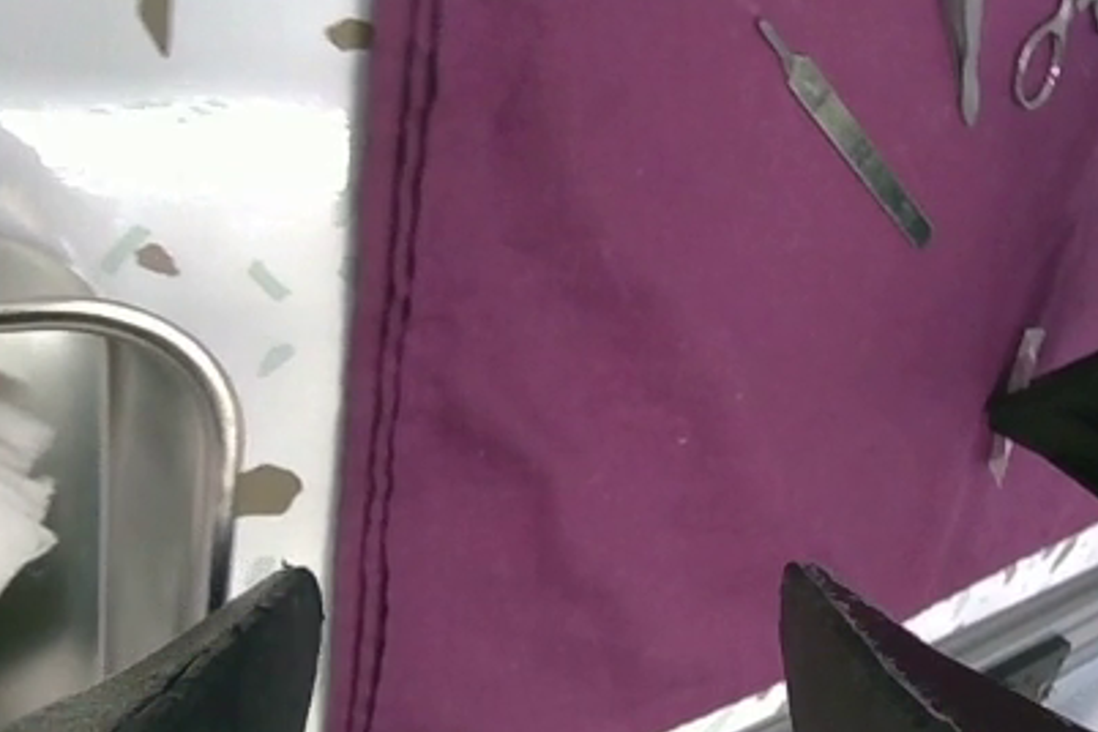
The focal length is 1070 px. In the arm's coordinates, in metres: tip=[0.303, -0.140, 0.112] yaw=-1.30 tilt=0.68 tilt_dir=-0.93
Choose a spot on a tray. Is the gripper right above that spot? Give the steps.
Tray: pixel (170, 446)
Spot straight below the gripper: (263, 292)
Offset right in the image ≈ -0.029 m
Offset up in the image ≈ -0.011 m
Image right, in the arm's axes = (cos(yaw), sin(yaw)) = (cos(-1.30), sin(-1.30)) = (0.267, -0.964)
Image up, in the arm's axes = (-sin(yaw), cos(yaw)) = (0.964, 0.267)
Move = offset right * image right + offset up * image up = -0.029 * (0.267, -0.964) + (-0.011) * (0.964, 0.267) = (-0.018, 0.025) m
Goal = tip + move = (0.303, -0.140) + (-0.018, 0.025) = (0.285, -0.115) m
Length of the move = sqrt((-0.018)^2 + 0.025^2) = 0.031 m
Lined up (within 0.02 m)? 0.031 >= 0.02, so no
